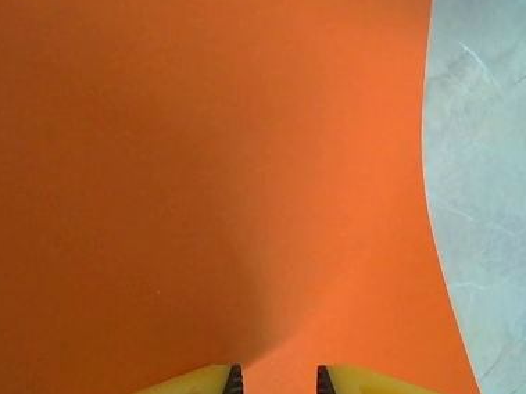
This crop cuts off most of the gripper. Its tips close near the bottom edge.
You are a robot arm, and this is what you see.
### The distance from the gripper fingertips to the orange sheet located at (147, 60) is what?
It measures 59 mm.

